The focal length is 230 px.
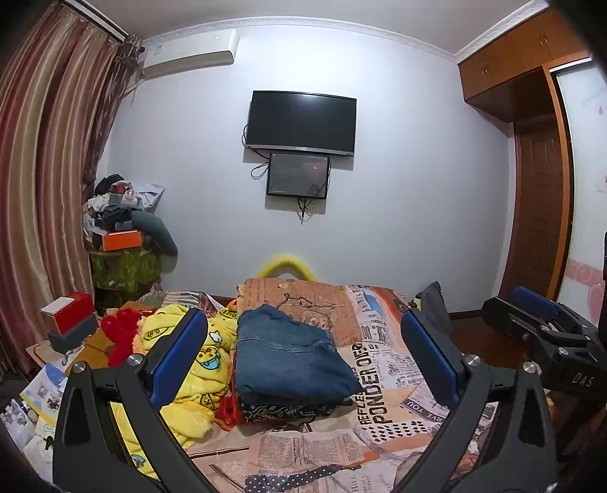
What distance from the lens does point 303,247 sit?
1657mm

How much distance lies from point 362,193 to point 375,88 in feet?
2.85

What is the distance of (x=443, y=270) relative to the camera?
173.5 cm

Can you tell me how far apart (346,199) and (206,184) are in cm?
101.8

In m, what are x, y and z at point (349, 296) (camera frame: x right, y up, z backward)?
(0.189, -0.214, -0.940)

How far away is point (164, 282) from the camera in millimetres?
1667

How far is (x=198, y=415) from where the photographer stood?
344 mm

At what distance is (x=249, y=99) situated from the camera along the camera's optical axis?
1428 mm

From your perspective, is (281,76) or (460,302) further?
(460,302)

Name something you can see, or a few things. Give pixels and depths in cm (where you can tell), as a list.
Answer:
- yellow cartoon-print garment (190, 368)
- dark patterned garment (281, 412): 37.2 cm
- bed (379, 410): 38.9 cm

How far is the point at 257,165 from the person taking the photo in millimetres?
1534

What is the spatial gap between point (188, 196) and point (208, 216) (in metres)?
0.22

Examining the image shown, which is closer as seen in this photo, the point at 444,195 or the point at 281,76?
the point at 281,76

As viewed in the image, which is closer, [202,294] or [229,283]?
[202,294]

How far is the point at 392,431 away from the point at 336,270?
4.585ft

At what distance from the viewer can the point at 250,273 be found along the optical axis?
1679 millimetres

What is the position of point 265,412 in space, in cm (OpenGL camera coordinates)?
(-7.7, -33.3, -36.9)

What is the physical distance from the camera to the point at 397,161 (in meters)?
1.55
